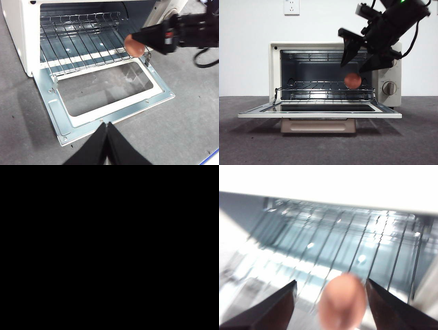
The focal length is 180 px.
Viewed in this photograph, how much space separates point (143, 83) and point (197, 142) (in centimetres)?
19.4

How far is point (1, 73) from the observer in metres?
0.38

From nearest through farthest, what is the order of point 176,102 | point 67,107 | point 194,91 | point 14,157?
point 14,157
point 67,107
point 176,102
point 194,91

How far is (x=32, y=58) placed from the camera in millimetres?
330

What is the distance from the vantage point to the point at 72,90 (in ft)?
1.36

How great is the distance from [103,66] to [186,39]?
210 mm

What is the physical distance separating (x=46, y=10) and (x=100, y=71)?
0.22 metres

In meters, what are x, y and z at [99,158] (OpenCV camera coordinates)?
(-0.005, 0.036, 0.087)

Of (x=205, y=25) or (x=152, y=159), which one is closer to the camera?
(x=205, y=25)

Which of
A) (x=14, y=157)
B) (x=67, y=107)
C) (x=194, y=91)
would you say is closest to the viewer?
(x=14, y=157)

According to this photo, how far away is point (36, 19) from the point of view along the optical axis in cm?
26.5

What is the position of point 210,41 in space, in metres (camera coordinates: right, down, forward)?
(0.177, -0.072, 0.320)

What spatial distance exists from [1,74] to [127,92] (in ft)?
0.95

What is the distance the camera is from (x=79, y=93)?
415 mm

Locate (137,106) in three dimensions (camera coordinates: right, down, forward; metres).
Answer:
(0.066, 0.055, 0.423)

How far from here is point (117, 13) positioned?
537mm

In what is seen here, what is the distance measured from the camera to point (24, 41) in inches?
11.52

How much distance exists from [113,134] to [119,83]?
1.226 ft

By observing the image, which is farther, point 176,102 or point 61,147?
point 176,102

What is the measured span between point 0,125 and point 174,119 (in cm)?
38.4

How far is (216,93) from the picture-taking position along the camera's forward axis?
570mm

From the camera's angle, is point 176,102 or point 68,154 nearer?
point 68,154

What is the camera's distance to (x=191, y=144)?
1.411 ft
